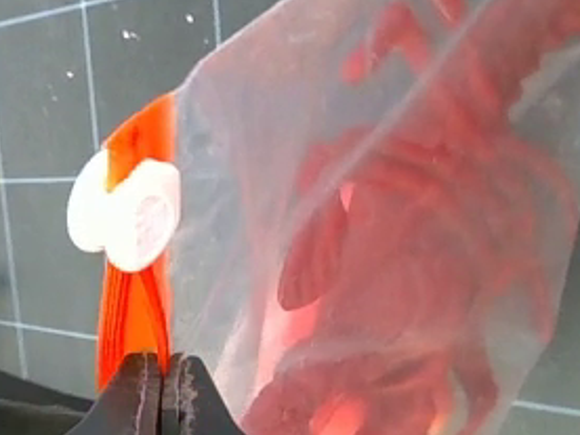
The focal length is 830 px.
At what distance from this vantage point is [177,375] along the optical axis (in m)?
0.130

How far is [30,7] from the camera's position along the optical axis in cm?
53.8

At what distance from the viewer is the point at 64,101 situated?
532mm

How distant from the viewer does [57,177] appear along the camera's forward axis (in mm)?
547

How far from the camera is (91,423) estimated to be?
0.104 meters

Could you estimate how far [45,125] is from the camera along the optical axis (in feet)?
1.791

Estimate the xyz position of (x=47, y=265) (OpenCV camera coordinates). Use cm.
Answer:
(-17.2, 3.4, 56.5)

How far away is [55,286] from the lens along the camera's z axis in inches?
22.15

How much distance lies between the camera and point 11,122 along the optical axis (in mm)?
566

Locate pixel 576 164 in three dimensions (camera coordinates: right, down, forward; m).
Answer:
(0.115, -0.021, 0.356)

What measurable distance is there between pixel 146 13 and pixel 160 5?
0.49 inches

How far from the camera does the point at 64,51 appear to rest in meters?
0.525

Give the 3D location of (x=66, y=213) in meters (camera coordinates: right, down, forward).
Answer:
(-0.152, -0.003, 0.546)
